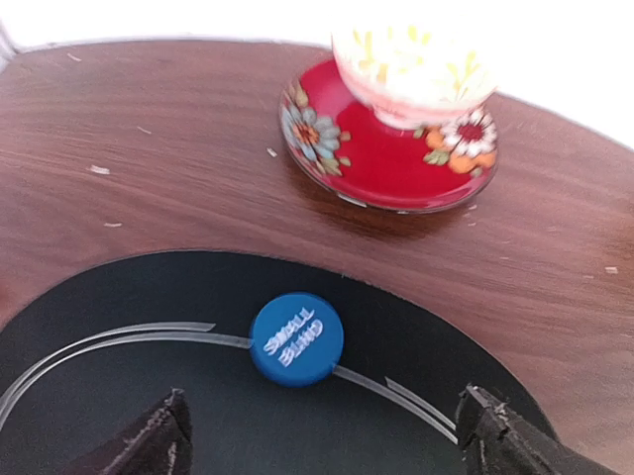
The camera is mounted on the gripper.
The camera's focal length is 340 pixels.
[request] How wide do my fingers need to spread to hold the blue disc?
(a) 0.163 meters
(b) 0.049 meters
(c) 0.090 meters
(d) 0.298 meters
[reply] b
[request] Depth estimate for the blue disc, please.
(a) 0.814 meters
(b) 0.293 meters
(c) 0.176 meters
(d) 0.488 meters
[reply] c
